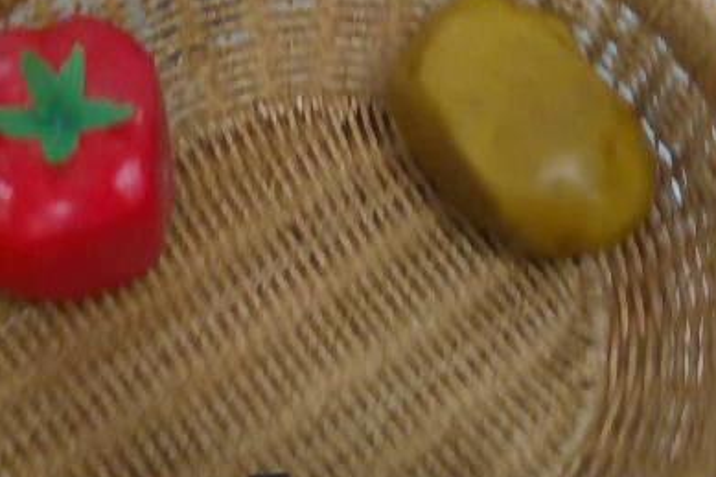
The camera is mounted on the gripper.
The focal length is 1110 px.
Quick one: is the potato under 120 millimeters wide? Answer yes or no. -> Yes
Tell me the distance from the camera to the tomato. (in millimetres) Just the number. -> 304
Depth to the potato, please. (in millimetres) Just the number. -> 328
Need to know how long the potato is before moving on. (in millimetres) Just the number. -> 89
